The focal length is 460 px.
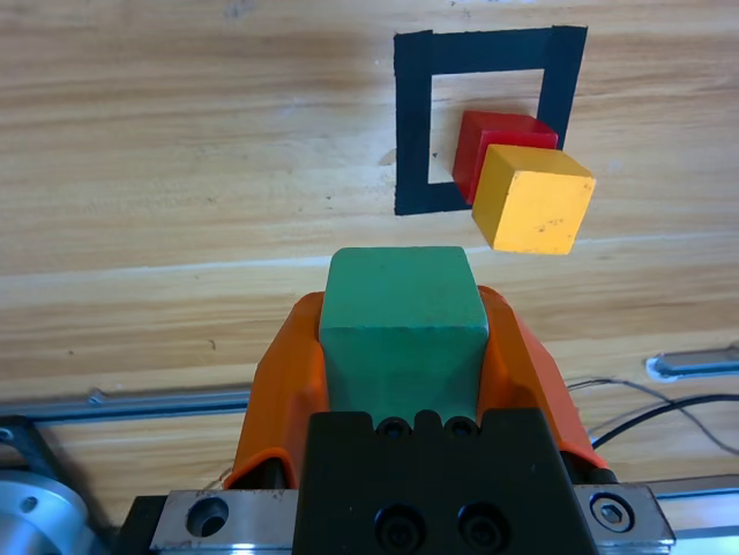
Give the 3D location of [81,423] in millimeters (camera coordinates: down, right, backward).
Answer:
(113, -226, -355)

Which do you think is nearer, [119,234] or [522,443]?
[522,443]

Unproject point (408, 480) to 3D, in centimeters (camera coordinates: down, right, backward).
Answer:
(3.0, 0.6, -6.8)

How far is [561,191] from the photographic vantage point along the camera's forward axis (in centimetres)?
20.2

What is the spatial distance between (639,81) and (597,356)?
21.5 centimetres

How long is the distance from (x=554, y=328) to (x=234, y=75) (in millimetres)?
285

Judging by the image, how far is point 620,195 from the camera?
11.56 inches

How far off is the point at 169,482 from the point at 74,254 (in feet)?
0.820

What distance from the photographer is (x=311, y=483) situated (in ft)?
0.223

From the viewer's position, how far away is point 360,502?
0.065m

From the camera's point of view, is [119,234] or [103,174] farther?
[119,234]

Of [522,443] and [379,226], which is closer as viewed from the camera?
[522,443]

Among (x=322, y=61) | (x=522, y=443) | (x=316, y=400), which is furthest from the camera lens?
(x=322, y=61)

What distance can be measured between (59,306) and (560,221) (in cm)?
32.3

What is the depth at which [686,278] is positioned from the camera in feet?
1.098

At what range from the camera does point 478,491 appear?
0.218ft

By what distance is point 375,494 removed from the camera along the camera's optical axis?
0.066 metres

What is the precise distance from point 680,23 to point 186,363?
381 millimetres

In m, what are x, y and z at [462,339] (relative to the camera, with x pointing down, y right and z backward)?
(0.014, 0.023, -0.111)

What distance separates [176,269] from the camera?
0.302 m

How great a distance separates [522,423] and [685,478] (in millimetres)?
552

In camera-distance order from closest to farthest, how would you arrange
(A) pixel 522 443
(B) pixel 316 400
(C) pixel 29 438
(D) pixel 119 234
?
(A) pixel 522 443
(B) pixel 316 400
(D) pixel 119 234
(C) pixel 29 438

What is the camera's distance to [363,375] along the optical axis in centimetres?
11.7
